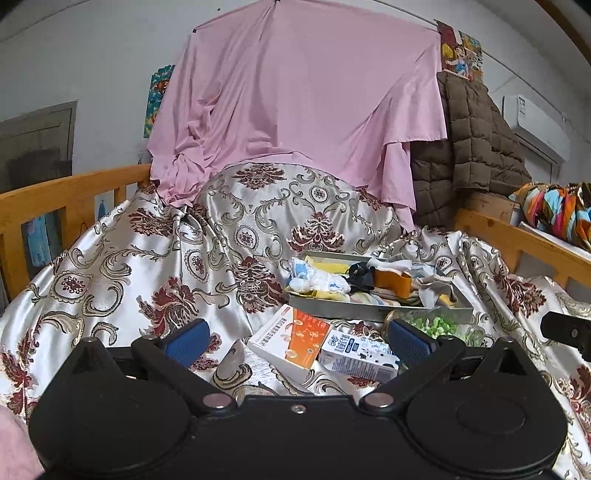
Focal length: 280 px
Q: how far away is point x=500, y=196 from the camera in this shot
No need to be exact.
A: 691mm
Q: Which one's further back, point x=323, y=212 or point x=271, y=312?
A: Point x=323, y=212
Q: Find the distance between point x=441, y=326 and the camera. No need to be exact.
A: 373mm
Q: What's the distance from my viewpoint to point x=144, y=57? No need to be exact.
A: 905mm
